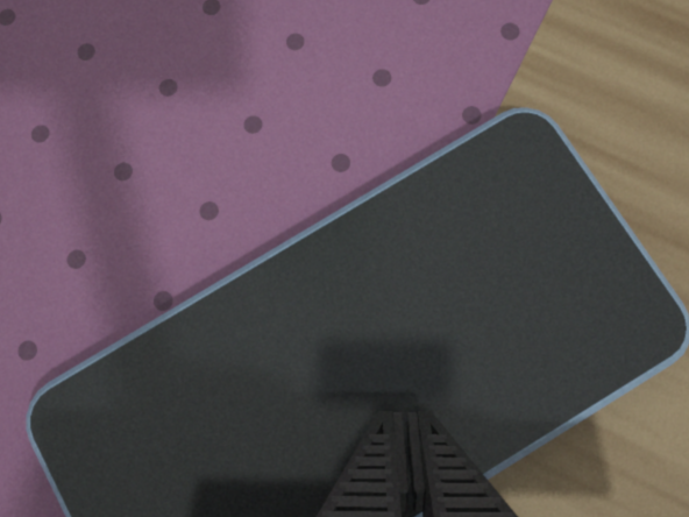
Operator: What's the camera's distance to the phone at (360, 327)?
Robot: about 6.5 in
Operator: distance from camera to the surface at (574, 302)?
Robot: about 6.4 in
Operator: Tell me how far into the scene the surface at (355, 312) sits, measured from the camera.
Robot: about 6.5 in
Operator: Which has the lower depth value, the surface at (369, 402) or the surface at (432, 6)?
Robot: the surface at (369, 402)
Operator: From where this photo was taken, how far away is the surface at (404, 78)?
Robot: about 7.3 in
